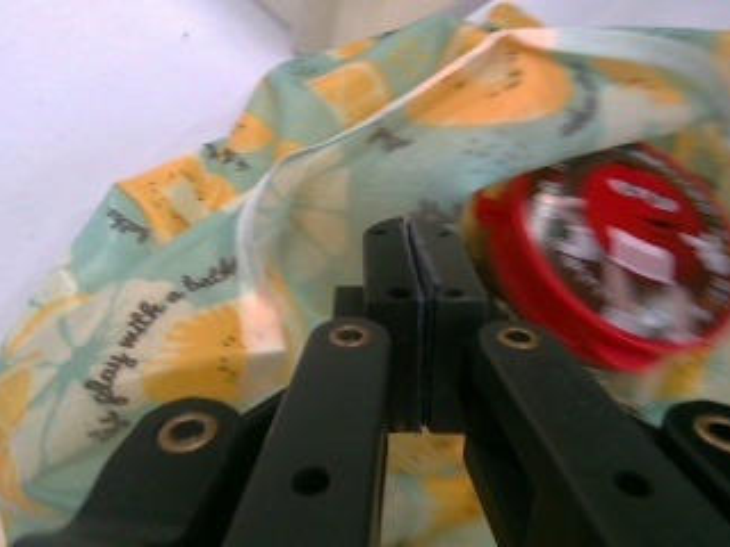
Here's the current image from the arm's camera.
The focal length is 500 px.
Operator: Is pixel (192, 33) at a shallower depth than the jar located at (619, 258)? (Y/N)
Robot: N
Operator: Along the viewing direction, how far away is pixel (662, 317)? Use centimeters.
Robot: 11.2 cm
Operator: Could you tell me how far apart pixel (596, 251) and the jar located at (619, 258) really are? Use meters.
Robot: 0.006 m
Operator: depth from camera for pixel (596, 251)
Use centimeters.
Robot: 11.4 cm
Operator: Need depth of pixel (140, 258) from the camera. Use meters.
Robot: 0.144 m
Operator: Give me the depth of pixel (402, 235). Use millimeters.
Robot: 105 mm
